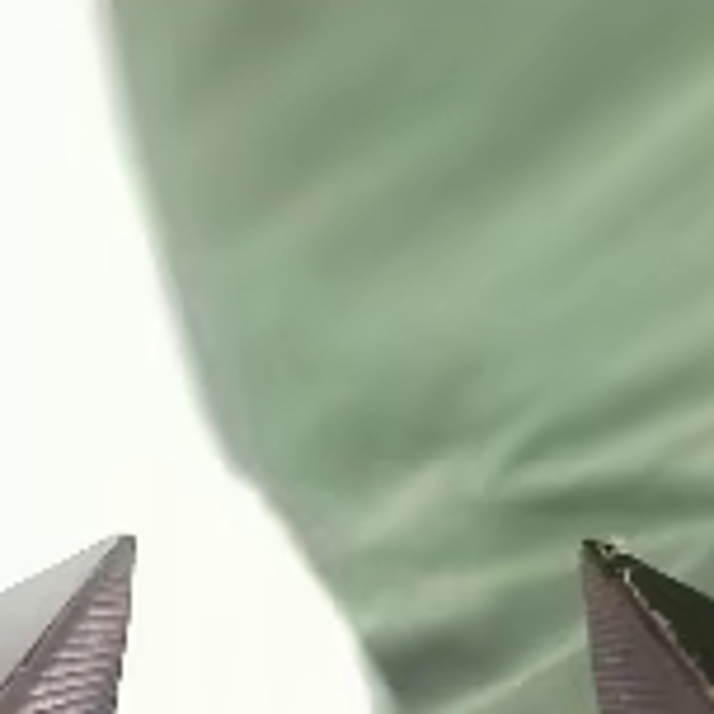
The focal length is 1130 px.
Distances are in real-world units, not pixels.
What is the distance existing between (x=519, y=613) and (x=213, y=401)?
13.9 centimetres

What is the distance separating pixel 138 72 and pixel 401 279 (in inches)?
2.87

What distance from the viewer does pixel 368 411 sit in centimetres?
25.9

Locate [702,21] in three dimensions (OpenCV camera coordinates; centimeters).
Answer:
(6.8, -6.6, 22.3)

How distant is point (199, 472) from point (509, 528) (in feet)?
0.32

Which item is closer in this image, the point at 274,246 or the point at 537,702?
the point at 274,246

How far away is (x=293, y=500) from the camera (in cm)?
27.0

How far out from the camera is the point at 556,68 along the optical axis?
218 millimetres

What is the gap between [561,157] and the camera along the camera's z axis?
0.23 m

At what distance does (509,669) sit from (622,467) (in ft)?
0.28

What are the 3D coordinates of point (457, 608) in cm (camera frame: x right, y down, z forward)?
(2.9, 7.3, 32.3)

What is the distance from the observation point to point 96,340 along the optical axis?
0.22 meters

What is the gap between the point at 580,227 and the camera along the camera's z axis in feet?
0.81

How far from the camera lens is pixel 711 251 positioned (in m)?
0.27

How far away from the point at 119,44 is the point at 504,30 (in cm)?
7.0

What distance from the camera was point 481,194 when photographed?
0.758ft

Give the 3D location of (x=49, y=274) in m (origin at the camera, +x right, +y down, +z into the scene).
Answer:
(-0.056, -0.015, 0.208)

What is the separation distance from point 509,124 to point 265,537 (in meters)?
0.12

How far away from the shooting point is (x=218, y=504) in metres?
0.26

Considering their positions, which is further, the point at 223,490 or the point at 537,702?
the point at 537,702

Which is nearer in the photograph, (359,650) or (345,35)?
(345,35)
